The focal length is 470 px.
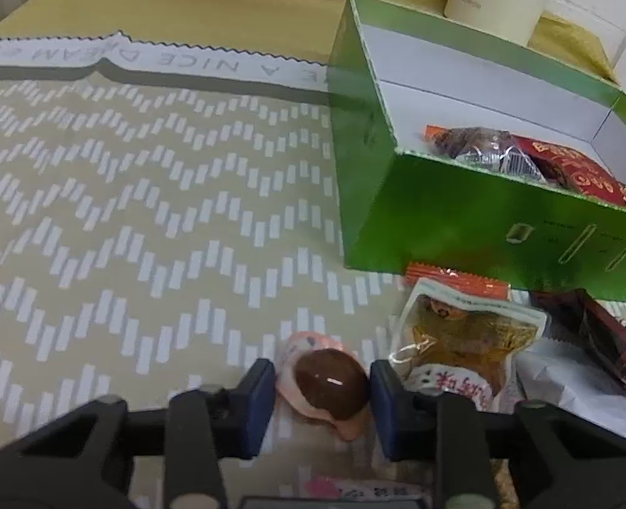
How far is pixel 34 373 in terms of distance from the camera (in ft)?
0.48

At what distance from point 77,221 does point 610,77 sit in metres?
0.81

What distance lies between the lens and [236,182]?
238mm

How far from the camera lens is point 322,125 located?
29.2 cm

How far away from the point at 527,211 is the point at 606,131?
0.28 meters

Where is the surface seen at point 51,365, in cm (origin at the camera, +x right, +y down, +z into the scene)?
(-9.7, 4.1, 15.1)

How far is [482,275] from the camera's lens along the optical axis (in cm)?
22.2

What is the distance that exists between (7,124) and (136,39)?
13.9 centimetres

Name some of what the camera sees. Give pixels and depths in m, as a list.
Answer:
- yellow snack pouch (458, 335): 0.183 m
- packaged brown egg (328, 384): 0.142 m
- patterned cloth (68, 190): 0.208 m
- green box (521, 222): 0.193 m

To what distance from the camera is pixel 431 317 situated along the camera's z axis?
0.19 meters

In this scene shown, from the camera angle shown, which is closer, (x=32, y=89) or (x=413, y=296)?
(x=413, y=296)

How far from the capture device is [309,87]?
324mm

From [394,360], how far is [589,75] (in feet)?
1.09

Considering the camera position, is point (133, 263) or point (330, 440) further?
point (133, 263)

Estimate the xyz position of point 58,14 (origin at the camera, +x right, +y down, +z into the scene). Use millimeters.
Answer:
(-237, -219, 343)

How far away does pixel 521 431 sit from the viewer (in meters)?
0.08

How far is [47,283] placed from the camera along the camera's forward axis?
0.564ft

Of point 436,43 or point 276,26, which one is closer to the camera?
point 436,43
